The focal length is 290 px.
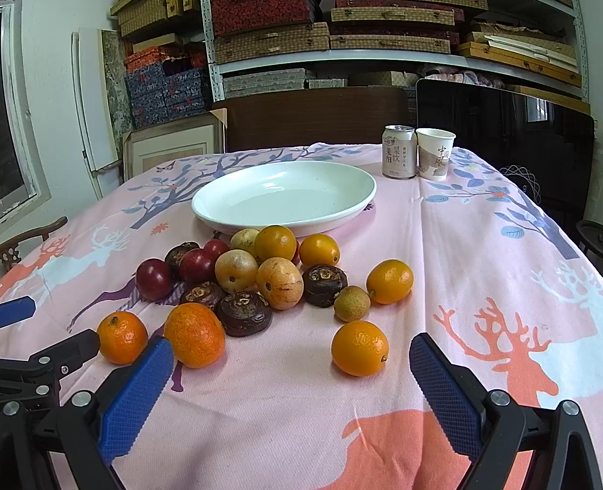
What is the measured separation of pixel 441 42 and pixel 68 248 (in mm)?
1448

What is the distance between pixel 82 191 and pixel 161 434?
5.077 ft

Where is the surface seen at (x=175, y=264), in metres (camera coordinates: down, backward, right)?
(0.020, -0.286, -0.132)

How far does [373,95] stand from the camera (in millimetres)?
1123

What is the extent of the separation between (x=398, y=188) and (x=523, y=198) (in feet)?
0.725

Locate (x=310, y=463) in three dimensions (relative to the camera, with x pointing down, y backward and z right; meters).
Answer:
(0.120, -0.128, 0.006)

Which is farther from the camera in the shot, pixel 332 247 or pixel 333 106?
pixel 333 106

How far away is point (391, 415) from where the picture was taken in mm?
150

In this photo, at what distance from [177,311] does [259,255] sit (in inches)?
3.84

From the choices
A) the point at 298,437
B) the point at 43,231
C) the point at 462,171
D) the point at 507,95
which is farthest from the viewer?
the point at 507,95

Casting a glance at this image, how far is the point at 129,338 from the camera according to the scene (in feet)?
0.616

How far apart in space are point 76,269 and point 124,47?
5.565 feet

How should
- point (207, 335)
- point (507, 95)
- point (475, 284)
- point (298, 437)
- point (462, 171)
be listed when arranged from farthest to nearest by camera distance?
1. point (507, 95)
2. point (462, 171)
3. point (475, 284)
4. point (207, 335)
5. point (298, 437)

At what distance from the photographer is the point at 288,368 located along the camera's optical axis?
19.3cm

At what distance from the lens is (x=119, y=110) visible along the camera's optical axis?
4.393 ft

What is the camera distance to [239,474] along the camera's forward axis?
0.123 meters

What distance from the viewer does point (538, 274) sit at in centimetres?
23.4

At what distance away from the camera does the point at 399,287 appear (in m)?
0.228

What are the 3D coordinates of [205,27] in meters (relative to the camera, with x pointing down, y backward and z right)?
(-1.050, -1.065, -0.447)

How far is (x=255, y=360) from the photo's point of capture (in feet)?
0.662

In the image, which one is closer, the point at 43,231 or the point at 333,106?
the point at 43,231

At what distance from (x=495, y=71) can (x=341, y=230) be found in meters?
1.290

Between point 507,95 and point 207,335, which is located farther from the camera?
point 507,95
